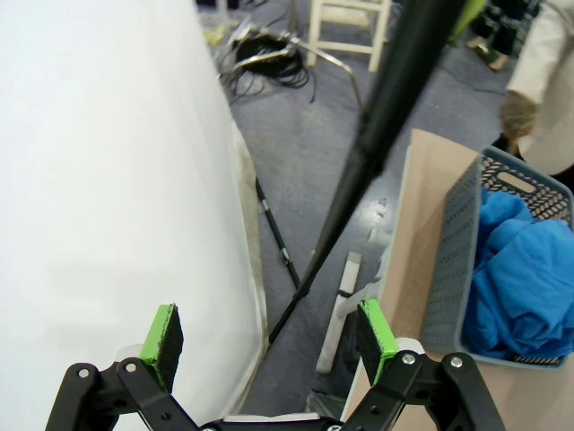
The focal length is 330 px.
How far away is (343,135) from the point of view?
5.161ft

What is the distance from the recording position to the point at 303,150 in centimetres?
153.9

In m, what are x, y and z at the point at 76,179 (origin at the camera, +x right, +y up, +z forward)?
(-0.216, 0.045, 0.294)

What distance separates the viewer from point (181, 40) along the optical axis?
2.396 ft

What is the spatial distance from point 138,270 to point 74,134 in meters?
0.198

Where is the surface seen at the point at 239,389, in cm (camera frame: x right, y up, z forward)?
(-14.8, -59.4, 104.4)

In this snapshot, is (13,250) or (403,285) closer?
(13,250)

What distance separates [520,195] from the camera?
1.494ft

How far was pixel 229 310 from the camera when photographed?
833 mm

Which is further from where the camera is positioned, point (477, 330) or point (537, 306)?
point (477, 330)

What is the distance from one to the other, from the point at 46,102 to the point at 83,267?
0.567ft

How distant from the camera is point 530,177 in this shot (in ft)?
1.349

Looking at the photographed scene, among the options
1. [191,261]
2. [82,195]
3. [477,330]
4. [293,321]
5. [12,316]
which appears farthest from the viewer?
[293,321]

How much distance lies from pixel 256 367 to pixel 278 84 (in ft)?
4.615

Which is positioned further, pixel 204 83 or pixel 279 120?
pixel 279 120

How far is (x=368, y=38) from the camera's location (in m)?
1.827

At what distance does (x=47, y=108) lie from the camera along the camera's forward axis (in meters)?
0.239

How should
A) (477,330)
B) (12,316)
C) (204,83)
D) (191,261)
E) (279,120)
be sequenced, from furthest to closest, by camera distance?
(279,120) → (204,83) → (191,261) → (477,330) → (12,316)

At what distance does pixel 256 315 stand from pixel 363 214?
26.08 inches

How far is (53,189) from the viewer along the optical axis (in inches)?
10.15

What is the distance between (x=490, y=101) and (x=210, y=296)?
2.071 m

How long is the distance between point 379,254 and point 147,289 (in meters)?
1.155

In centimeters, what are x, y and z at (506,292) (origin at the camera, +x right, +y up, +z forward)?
(28.5, -9.0, 33.8)
